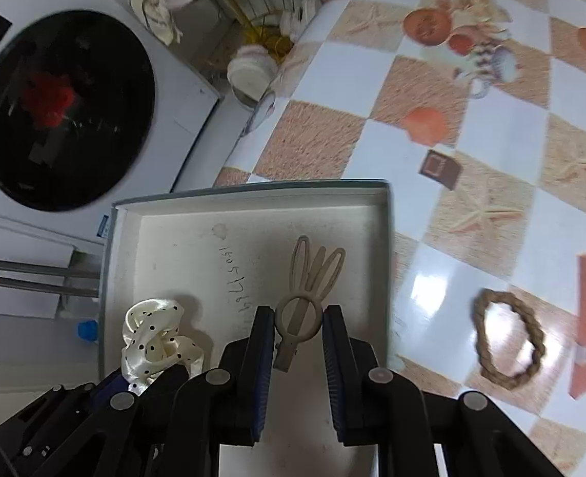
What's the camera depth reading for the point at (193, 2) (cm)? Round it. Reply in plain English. From the lens, the point at (193, 2) is about 51 cm away.
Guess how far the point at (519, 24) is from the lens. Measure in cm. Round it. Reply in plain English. The camera is separated from the point at (519, 24) by 18 cm.
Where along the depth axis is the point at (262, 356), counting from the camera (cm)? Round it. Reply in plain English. Seen from the camera, the point at (262, 356) lies at a depth of 9 cm.
